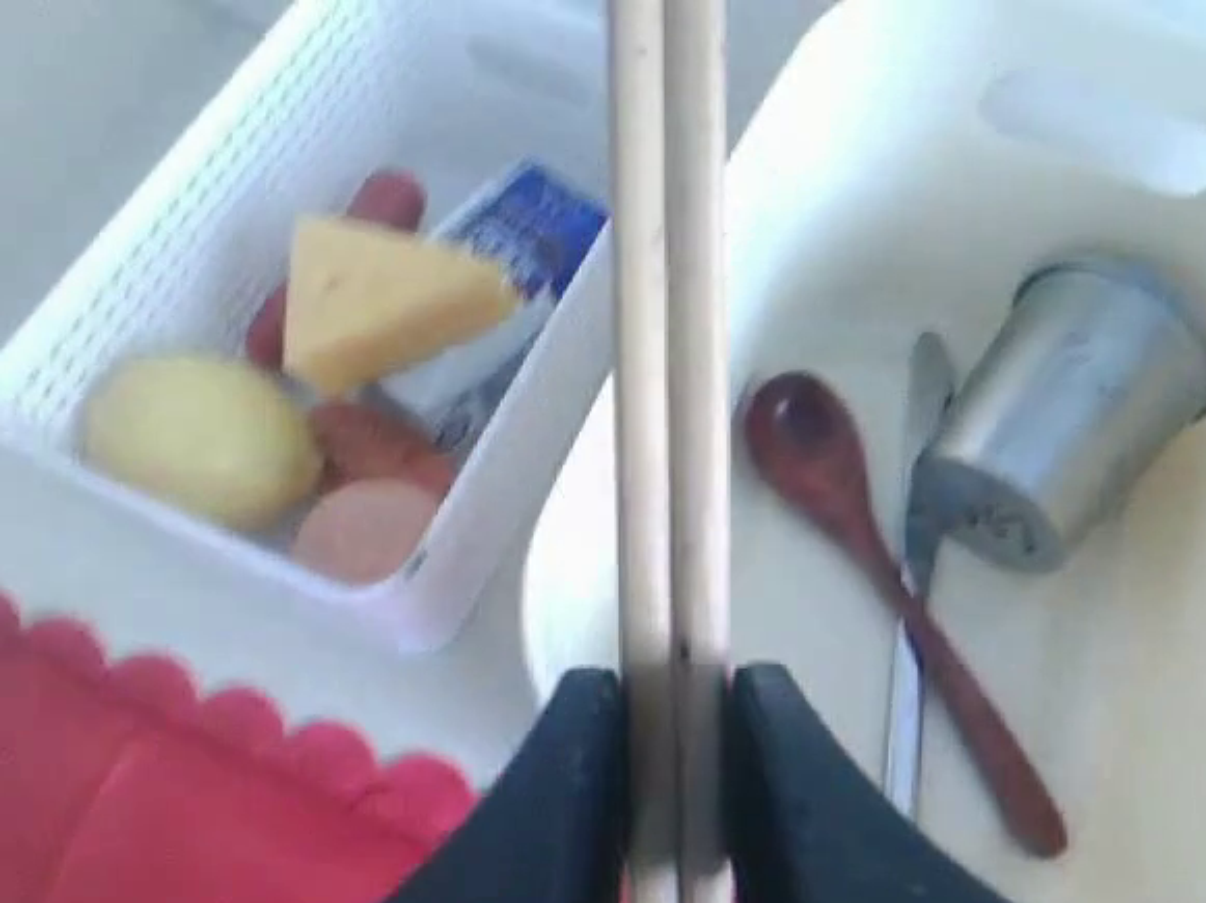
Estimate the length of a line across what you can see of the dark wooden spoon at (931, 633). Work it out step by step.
Physical span: about 17.8 cm
Edge pixels: (766, 385), (1066, 836)
Span in the image = sqrt((1066 - 766)^2 + (836 - 385)^2) = 542 px
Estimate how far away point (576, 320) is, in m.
0.324
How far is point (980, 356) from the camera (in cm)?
39.6
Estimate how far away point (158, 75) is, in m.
0.479
